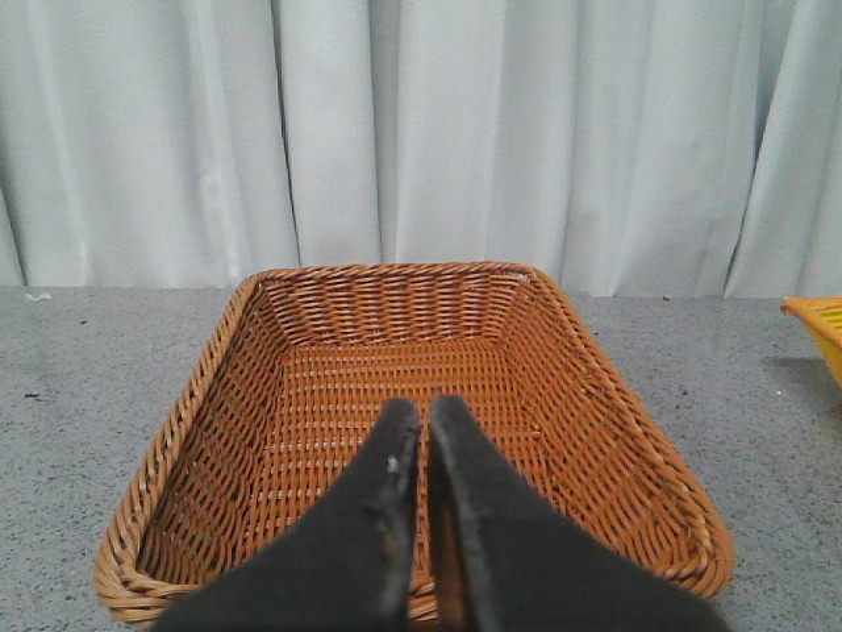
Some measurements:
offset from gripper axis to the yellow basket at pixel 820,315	right: 28.2 cm, down: 10.5 cm
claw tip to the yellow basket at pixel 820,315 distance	43.9 cm
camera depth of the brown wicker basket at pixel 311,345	51.6 cm
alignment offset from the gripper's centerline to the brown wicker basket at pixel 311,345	left: 8.3 cm, down: 15.1 cm
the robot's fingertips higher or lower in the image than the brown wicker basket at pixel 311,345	lower
